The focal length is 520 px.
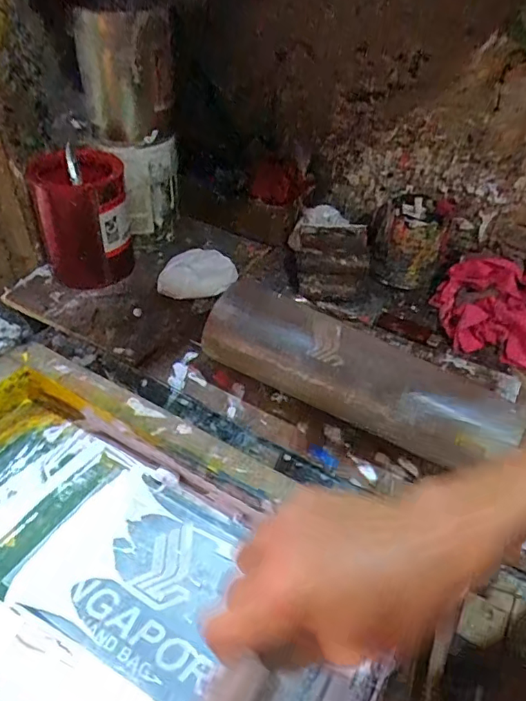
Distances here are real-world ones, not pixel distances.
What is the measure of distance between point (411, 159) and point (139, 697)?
2.083ft

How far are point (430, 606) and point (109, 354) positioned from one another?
0.425 meters

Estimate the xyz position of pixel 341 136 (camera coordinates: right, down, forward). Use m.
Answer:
(0.101, -0.277, 0.670)

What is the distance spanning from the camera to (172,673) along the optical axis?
13.89 inches

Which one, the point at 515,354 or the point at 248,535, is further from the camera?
the point at 515,354

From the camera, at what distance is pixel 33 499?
0.437m

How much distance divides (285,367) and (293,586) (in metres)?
0.286

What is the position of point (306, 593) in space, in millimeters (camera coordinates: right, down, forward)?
(20, 112, 240)

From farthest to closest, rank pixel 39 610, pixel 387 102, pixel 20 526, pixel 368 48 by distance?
pixel 387 102, pixel 368 48, pixel 20 526, pixel 39 610

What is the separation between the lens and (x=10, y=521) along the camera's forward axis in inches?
16.61

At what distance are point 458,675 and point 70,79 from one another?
0.680 meters

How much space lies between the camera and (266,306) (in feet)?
1.727

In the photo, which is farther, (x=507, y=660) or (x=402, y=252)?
(x=402, y=252)

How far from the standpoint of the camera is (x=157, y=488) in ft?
1.479

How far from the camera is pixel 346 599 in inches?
9.40

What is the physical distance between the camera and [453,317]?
62.6 cm

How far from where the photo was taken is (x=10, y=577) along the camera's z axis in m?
0.391

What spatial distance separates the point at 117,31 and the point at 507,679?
71.1 cm

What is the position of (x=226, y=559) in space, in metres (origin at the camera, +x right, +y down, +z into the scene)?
(-0.029, 0.166, 0.412)

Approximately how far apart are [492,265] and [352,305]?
18.0 centimetres

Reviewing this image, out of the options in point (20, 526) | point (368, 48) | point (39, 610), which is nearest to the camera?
point (39, 610)

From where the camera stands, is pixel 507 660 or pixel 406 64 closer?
pixel 507 660

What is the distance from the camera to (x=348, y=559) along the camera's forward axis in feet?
0.801
